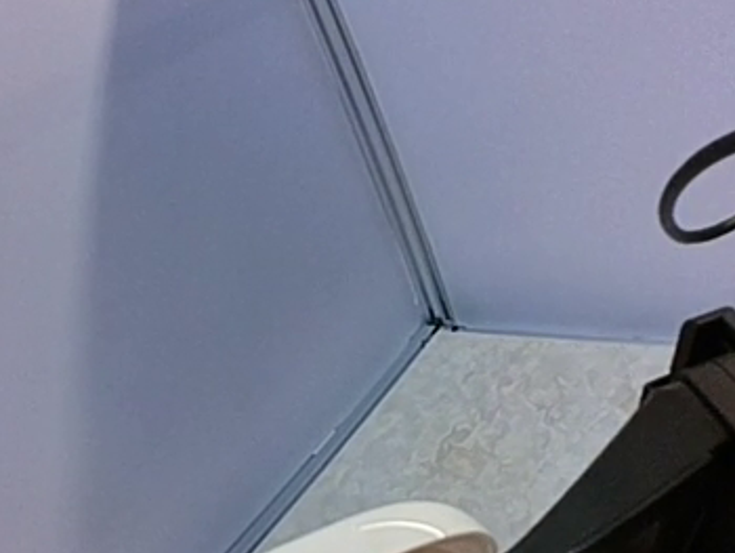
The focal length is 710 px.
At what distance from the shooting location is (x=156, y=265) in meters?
0.679

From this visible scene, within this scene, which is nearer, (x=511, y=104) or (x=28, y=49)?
(x=28, y=49)

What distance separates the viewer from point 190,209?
711mm

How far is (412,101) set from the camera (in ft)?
2.877

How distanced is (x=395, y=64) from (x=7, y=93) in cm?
47.6

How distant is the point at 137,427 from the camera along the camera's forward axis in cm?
66.1

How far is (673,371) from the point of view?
6.16 inches

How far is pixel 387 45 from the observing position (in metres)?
0.849

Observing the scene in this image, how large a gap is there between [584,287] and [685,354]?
75.9 centimetres

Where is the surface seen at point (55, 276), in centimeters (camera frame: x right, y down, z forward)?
(-27.6, -0.1, 59.2)

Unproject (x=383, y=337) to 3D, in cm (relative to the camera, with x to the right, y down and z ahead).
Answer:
(2.1, 8.2, 96.0)

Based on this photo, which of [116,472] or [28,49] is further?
[116,472]

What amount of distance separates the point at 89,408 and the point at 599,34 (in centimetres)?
62.8

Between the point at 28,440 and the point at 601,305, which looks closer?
the point at 28,440

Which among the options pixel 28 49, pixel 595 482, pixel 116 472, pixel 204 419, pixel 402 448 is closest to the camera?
pixel 595 482

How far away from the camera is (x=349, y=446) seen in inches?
32.29

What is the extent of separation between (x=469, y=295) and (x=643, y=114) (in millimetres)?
387

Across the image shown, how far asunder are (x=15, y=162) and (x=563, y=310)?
68.4 cm

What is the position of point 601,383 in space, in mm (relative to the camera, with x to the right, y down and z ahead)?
(264, 118, 770)

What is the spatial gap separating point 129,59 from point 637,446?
638mm

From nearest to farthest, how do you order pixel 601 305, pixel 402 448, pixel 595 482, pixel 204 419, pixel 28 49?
pixel 595 482 → pixel 28 49 → pixel 204 419 → pixel 402 448 → pixel 601 305

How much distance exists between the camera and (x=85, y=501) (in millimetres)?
612

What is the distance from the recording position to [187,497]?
0.706m
